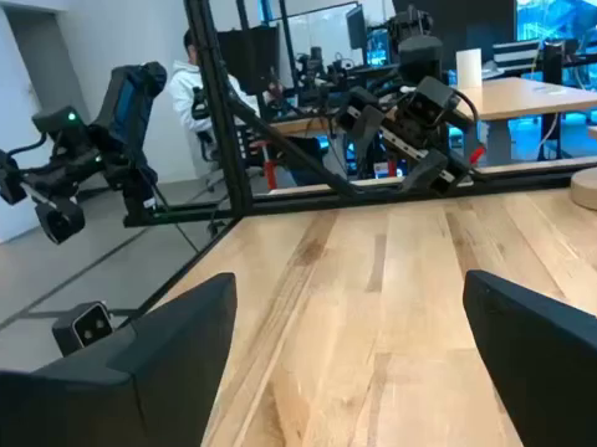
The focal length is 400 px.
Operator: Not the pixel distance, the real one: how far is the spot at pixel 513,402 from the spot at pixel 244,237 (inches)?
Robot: 25.7
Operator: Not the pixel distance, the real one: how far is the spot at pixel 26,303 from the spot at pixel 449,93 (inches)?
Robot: 111.7
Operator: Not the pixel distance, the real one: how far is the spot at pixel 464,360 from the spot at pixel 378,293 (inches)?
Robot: 5.6
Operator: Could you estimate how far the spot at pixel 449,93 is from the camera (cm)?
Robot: 48.6
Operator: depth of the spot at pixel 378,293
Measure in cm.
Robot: 46.6
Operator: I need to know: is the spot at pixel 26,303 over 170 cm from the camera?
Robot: Yes.
